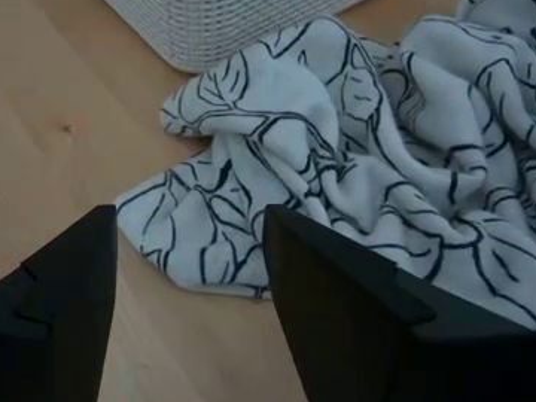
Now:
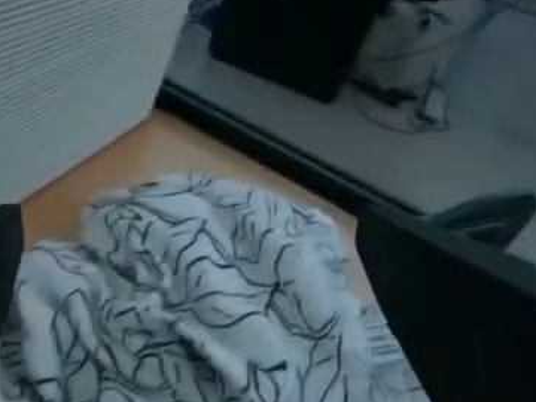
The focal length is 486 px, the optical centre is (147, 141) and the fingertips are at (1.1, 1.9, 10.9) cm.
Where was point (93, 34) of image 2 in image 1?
out of view
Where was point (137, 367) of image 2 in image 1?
out of view
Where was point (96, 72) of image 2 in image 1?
out of view
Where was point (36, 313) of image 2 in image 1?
[443, 80]
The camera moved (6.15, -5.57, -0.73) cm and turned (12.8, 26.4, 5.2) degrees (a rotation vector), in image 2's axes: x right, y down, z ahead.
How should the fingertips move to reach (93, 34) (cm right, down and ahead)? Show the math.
In image 1: out of view, so can't triangulate
Depth ≈ 26.4 cm
Right of the camera = (x - centre x) × depth / focal length = (93 - 147) × 26.4 / 486 = -2.9 cm
Down from the camera = (y - centre y) × depth / focal length = (34 - 141) × 26.4 / 486 = -5.8 cm
From the fingertips = (right, down, depth) - fingertips = (-2.9, -5.8, 26.4) - (1.1, 1.9, 10.9) = (-4.0, -7.7, 15.5) cm
Between the fingers? no
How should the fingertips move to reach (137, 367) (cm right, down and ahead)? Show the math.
In image 1: out of view, so can't triangulate
Depth ≈ 18.4 cm
Right of the camera = (x - centre x) × depth / focal length = (137 - 147) × 18.4 / 486 = -0.4 cm
Down from the camera = (y - centre y) × depth / focal length = (367 - 141) × 18.4 / 486 = 8.6 cm
From the fingertips = (right, down, depth) - fingertips = (-0.4, 8.6, 18.4) - (1.1, 1.9, 10.9) = (-1.5, 6.7, 7.5) cm
Between the fingers? no
